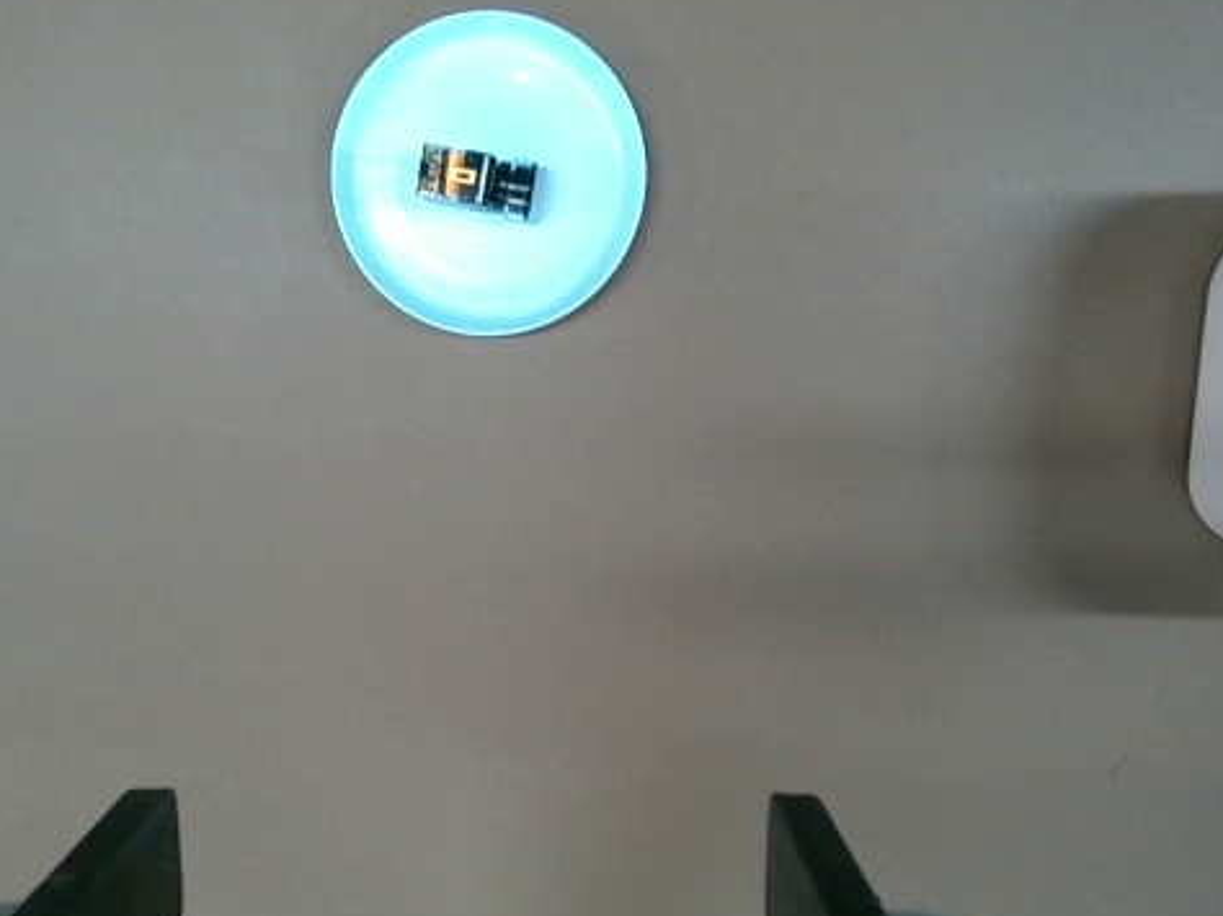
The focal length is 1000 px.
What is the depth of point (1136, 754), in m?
0.641
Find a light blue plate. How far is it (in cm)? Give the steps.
Location: (496, 83)
Opposite edges: (488, 11), (488, 334)
Apparent size = 334 - 11 = 323 px
True size ≈ 18.5 cm
Distance from the camera = focal length * true size / apparent size = 1000 * 18.5 / 323 = 57.3 cm
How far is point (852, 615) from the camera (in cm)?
63.5
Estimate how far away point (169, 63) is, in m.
0.599
